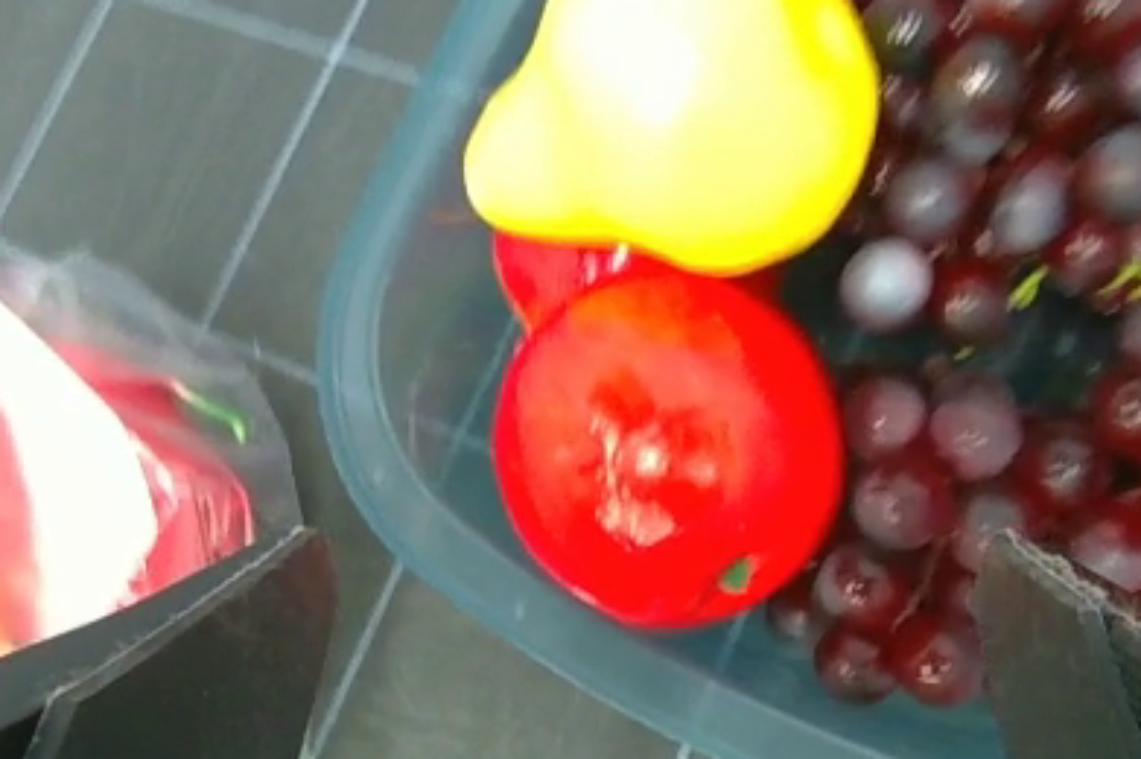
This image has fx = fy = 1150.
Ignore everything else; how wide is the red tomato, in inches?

The physical width of the red tomato comes out to 3.1 inches.

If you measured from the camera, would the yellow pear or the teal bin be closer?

Of the yellow pear and the teal bin, the lower depth value goes to the yellow pear.

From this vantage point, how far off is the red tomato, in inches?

Judging by eye, the red tomato is 9.2 inches from the camera.

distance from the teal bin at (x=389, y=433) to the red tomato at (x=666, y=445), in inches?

Measured point to point, the teal bin and the red tomato are 3.3 inches apart.

